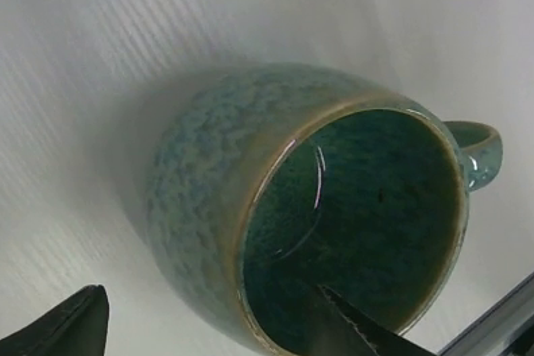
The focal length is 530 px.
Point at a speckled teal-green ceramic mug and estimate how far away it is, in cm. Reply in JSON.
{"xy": [297, 175], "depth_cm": 23.3}
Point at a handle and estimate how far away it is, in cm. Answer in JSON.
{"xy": [480, 142], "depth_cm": 20.0}
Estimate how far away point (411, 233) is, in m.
0.20
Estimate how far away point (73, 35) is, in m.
0.19
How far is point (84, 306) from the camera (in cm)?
12.5
